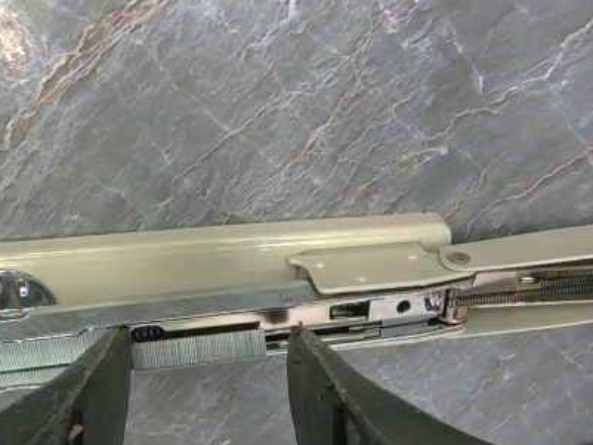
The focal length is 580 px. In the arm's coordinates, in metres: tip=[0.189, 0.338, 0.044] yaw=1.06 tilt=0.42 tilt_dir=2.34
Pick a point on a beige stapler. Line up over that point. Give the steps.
Beige stapler: pixel (216, 293)
Spot straight below the gripper: (206, 336)
Offset right in the image: about 0.004 m
Offset up in the image: about 0.007 m
Image right, in the arm's axes = (cos(yaw), sin(yaw)) = (cos(1.06), sin(1.06)) = (0.489, 0.872)
Image up, in the arm's axes = (-sin(yaw), cos(yaw)) = (-0.872, 0.489)
Move = offset right * image right + offset up * image up = 0.004 * (0.489, 0.872) + 0.007 * (-0.872, 0.489) = (-0.004, 0.007) m
Target = tip + move = (0.189, 0.338) + (-0.004, 0.007) = (0.185, 0.345) m
Length of the move = sqrt((-0.004)^2 + 0.007^2) = 0.008 m
Lined up to begin with (within 0.02 m)? 0.008 < 0.02, so yes
